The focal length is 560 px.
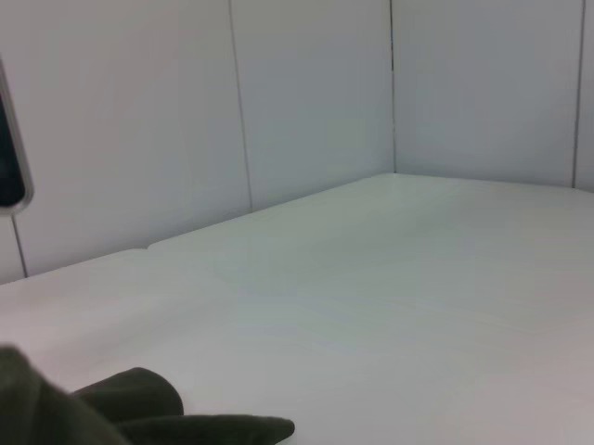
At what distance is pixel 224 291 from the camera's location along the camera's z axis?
63.9cm

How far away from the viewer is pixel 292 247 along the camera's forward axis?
77.4cm

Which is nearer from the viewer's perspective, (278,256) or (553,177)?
(278,256)

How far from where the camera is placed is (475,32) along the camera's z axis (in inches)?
39.77

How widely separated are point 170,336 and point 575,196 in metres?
0.680

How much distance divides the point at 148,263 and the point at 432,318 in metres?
0.409

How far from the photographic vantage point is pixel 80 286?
70.0cm

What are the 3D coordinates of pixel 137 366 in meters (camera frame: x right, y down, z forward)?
(-0.140, 0.121, 0.483)

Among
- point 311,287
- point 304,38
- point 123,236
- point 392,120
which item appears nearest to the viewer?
point 311,287

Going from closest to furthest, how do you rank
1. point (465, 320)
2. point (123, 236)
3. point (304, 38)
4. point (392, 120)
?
point (465, 320) → point (123, 236) → point (304, 38) → point (392, 120)

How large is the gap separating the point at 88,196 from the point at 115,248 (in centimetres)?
9.0

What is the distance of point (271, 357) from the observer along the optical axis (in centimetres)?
47.7

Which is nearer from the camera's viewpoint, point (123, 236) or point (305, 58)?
point (123, 236)

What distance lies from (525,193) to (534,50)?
236 millimetres

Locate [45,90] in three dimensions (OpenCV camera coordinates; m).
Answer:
(-0.341, -0.178, 0.754)

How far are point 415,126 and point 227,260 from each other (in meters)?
0.583

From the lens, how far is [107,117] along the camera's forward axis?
81.2cm

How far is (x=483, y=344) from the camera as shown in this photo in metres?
0.466

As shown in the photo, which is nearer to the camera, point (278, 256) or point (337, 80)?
point (278, 256)

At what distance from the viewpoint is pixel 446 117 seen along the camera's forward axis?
3.584ft

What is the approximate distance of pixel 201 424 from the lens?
361 mm

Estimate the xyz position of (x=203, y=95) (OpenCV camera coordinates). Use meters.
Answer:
(-0.159, -0.207, 0.908)

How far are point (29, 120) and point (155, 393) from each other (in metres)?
0.494
